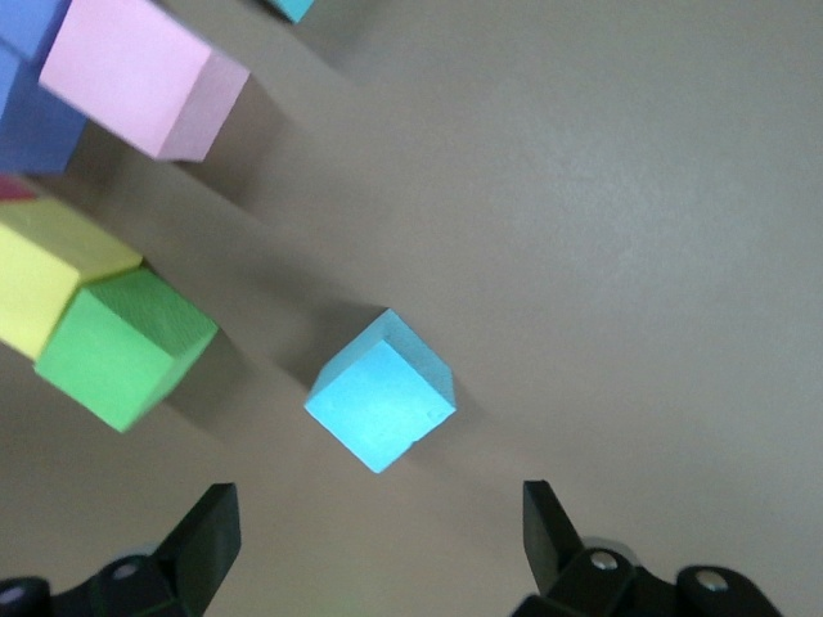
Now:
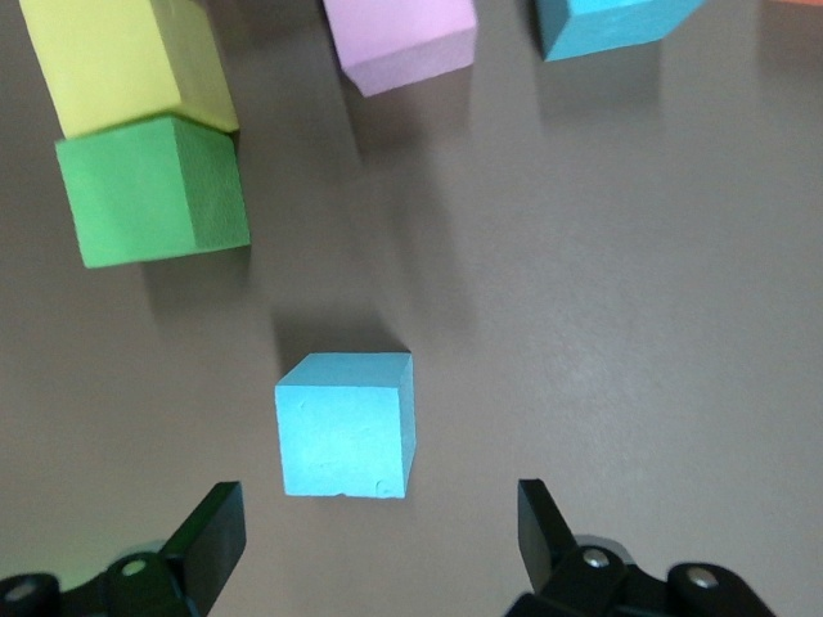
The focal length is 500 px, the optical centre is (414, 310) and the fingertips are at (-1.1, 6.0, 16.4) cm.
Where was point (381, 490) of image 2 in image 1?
[435, 417]
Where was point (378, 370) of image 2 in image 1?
[369, 338]
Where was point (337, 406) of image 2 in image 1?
[355, 385]
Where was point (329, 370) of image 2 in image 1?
[337, 366]
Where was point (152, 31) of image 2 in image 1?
[23, 243]
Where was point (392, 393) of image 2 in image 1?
[383, 345]
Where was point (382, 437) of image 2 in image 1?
[404, 381]
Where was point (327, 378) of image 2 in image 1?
[336, 372]
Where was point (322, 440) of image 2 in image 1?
[366, 416]
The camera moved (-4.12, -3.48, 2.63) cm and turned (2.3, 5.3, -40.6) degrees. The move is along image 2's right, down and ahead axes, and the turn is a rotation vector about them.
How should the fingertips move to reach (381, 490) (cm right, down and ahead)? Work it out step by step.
In image 1: (435, 417)
Lens distortion: small
Corrected for the turn = (435, 417) rotated by (-2.3, -5.3, 40.6) degrees = (310, 409)
Disparity in y = 409 − 490 = -81 px
Pixels from centre = 409 − 310 = 99 px
Depth = (focal length × move down − pixels from centre × move ahead) ÷ disparity = (500 × (-3.48) − 99 × 2.63) ÷ (-81) = (-1740 − 260.37) ÷ (-81) = -2000.37 ÷ (-81) = 24.7 cm
Right of the camera = (x − centre x) × depth ÷ focal length = (381 − 414) × 24.7 ÷ 500 = -1.6 cm
Down from the camera = (y − centre y) × depth ÷ focal length = (490 − 310) × 24.7 ÷ 500 = 8.9 cm
Offset = (right, down, depth) − fingertips = (-1.6, 8.9, 24.7) − (-1.1, 6.0, 16.4) = (-0.5, 2.9, 8.3) cm
If I closed now, would that point be between the fingertips? no
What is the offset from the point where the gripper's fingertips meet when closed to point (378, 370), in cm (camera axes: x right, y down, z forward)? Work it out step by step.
In image 1: (369, 338)
Lens distortion: small
Corrected for the turn = (369, 338) rotated by (-2.3, -5.3, 40.6) degrees = (311, 305)
Disparity in x = 311 − 378 = -67 px
Pixels from centre = 311 − 414 = -103 px
Depth = (focal length × move right − pixels from centre × move ahead) ÷ disparity = (500 × (-4.12) − (-103) × 2.63) ÷ (-67) = (-2060 − (-270.89)) ÷ (-67) = -1789.11 ÷ (-67) = 26.7 cm
Right of the camera = (x − centre x) × depth ÷ focal length = (378 − 414) × 26.7 ÷ 500 = -1.9 cm
Down from the camera = (y − centre y) × depth ÷ focal length = (370 − 310) × 26.7 ÷ 500 = 3.2 cm
Offset = (right, down, depth) − fingertips = (-1.9, 3.2, 26.7) − (-1.1, 6.0, 16.4) = (-0.8, -2.8, 10.3) cm
If I closed now, would that point be between the fingertips? no
